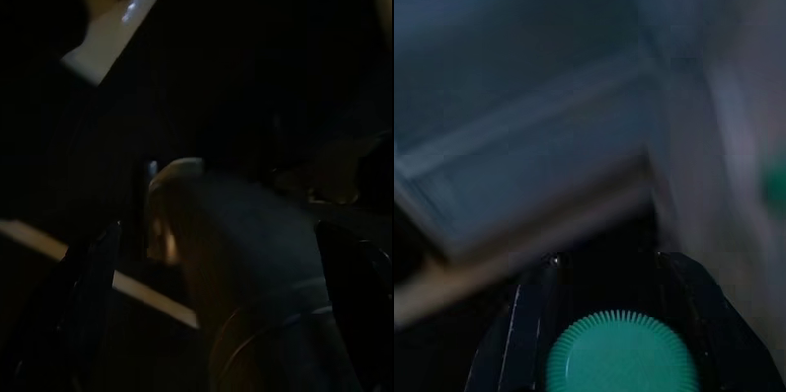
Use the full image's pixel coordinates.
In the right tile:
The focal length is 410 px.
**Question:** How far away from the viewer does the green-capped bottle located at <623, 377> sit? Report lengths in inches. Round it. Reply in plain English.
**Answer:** The green-capped bottle located at <623, 377> lies at roughly 3 inches from the camera.

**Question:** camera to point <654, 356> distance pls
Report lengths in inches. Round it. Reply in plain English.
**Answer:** The camera is separated from point <654, 356> by 3 inches.

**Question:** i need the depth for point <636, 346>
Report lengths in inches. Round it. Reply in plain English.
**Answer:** Point <636, 346> appears at a camera distance of 3 inches.

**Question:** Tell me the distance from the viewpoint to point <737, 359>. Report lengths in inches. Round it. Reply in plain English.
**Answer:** The range from the camera to point <737, 359> is 3 inches.

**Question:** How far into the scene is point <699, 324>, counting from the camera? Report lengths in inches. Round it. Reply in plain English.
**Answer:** In this image, the depth of point <699, 324> is roughly 3 inches.

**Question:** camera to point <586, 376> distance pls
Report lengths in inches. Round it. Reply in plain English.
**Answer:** The depth of point <586, 376> is 3 inches.

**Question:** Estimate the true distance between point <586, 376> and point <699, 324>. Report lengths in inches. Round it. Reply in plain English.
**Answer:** The 3D distance between point <586, 376> and point <699, 324> comes to 1 inch.

